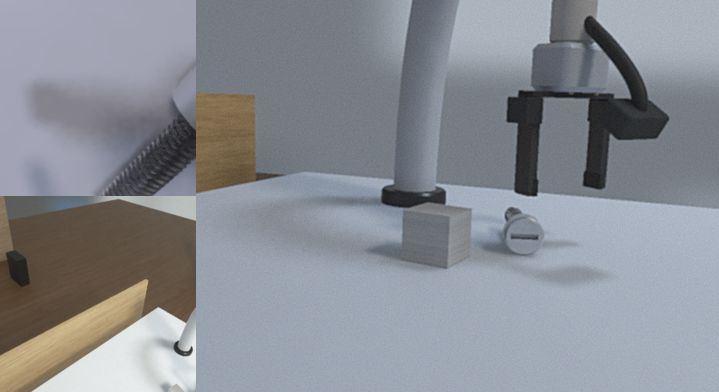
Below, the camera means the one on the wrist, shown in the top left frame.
- Quick one: depth of the bolt @ [175, 146]?
- 125 millimeters
- Quick one: depth of the spot at pixel [1, 83]?
- 138 millimeters
- Quick one: depth of the spot at pixel [150, 53]?
- 130 millimeters
- Quick one: depth of the spot at pixel [145, 61]?
- 132 millimeters
- Quick one: depth of the spot at pixel [99, 60]?
- 132 millimeters
